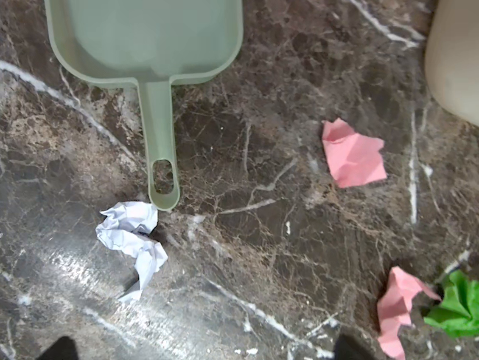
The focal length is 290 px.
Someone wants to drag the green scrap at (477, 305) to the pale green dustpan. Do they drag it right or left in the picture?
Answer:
Left
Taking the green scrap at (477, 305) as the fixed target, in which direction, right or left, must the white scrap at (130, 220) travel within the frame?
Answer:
Right
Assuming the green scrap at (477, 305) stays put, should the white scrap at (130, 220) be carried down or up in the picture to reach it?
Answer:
Down
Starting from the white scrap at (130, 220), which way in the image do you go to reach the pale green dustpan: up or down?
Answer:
Up
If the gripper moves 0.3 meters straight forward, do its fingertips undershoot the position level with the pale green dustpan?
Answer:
Nope
